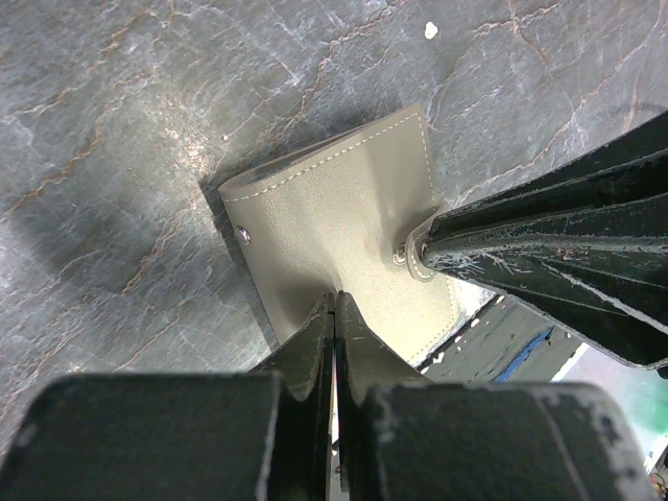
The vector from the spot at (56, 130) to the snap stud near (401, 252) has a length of 11.6 cm.
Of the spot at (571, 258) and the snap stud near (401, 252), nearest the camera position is the spot at (571, 258).
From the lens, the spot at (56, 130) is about 10.2 cm away.
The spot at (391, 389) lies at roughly 3.3 cm from the camera.
